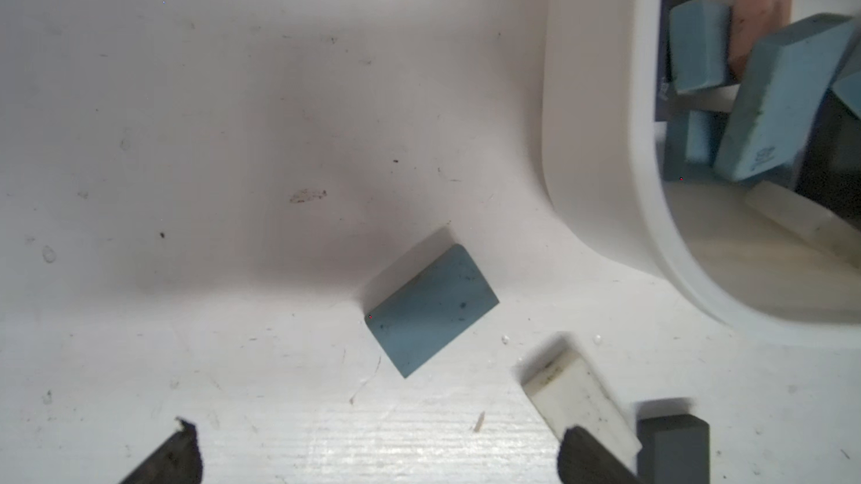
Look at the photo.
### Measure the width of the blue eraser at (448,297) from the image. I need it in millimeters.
It measures about 26 millimetres.

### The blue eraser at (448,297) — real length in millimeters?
43 millimetres, roughly.

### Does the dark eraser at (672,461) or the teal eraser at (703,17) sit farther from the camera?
I'd go with the dark eraser.

